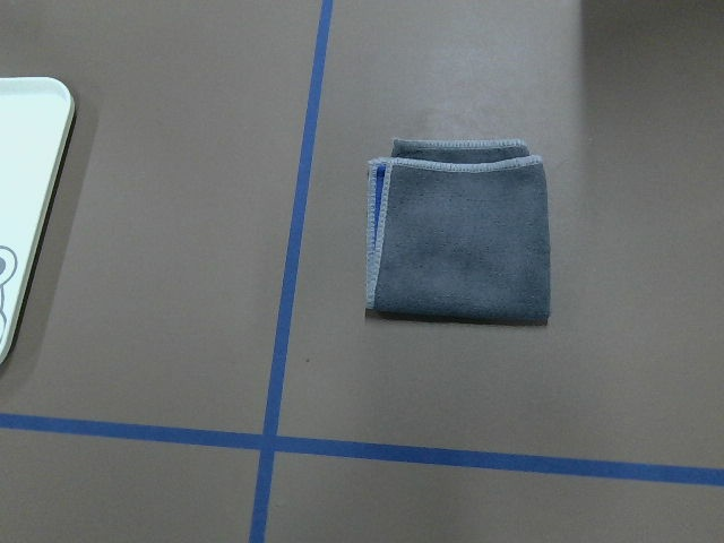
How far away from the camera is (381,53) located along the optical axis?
1.431 feet

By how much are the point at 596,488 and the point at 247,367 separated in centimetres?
24.0

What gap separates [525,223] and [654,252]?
91mm

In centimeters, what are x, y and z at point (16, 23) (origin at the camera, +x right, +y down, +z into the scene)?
(-32.9, -23.4, 49.2)

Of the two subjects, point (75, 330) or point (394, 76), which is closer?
point (75, 330)

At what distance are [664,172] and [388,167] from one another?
0.657 feet

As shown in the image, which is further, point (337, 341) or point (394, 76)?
point (394, 76)

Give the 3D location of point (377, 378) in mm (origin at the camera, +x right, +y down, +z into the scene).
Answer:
(9, 74, 356)

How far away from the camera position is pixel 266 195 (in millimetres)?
407

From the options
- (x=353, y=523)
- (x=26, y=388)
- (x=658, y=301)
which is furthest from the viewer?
(x=26, y=388)

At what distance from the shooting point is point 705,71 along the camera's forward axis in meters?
0.400

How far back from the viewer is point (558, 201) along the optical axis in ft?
1.248

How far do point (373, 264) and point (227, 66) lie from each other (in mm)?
227

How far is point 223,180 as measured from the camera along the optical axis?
0.415 meters

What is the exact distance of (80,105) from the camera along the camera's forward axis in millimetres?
453

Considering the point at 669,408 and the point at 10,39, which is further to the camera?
the point at 10,39

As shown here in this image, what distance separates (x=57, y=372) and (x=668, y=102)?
49.8 cm

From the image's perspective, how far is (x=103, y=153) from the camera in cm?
43.6

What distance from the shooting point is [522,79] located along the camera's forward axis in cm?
41.5

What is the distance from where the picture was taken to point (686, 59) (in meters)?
0.405

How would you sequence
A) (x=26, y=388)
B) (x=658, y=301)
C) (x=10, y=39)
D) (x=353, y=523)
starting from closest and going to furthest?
(x=353, y=523) < (x=658, y=301) < (x=26, y=388) < (x=10, y=39)

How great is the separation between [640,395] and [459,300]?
5.08 inches

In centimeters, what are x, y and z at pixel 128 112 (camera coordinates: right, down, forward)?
(-20.0, -13.4, 44.5)
